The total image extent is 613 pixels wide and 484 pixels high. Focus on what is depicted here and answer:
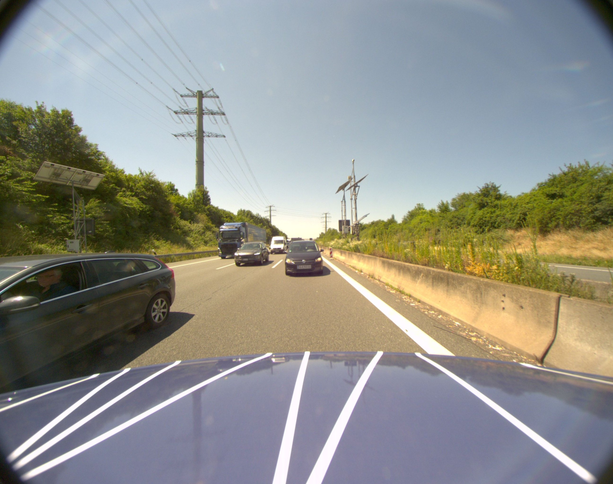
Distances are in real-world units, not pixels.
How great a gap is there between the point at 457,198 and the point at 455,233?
12.4 m

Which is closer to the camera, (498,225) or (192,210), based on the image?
(498,225)

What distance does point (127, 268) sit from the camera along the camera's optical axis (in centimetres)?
374

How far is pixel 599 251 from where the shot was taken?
18273 mm

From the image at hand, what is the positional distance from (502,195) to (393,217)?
41.6 metres

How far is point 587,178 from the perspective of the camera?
69.7 feet

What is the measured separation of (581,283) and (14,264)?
2666 cm

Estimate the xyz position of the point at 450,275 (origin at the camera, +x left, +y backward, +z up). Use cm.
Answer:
(-295, -446, -65)

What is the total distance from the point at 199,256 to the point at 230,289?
21.6 m

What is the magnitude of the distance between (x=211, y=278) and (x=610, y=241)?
31209mm

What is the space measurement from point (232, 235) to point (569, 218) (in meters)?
36.3

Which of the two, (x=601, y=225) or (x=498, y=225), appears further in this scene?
(x=498, y=225)

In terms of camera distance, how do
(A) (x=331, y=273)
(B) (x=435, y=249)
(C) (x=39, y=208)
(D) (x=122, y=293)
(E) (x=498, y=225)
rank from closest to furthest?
(D) (x=122, y=293)
(B) (x=435, y=249)
(A) (x=331, y=273)
(C) (x=39, y=208)
(E) (x=498, y=225)

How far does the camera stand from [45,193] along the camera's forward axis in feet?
58.6

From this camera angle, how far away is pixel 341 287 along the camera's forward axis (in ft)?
24.9

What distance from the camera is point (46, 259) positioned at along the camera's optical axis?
12369 millimetres

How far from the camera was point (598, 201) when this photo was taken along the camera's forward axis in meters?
20.6

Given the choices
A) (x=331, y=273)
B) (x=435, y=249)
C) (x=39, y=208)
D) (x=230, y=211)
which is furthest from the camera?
(x=230, y=211)

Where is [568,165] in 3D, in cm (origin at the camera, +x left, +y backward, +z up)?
(-3010, -2483, 905)

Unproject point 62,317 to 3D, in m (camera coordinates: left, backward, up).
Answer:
(2.84, -2.49, -0.85)

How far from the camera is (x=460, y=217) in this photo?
3880 centimetres

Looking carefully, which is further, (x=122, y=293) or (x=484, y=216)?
(x=484, y=216)

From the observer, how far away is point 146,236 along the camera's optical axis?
25.2 meters
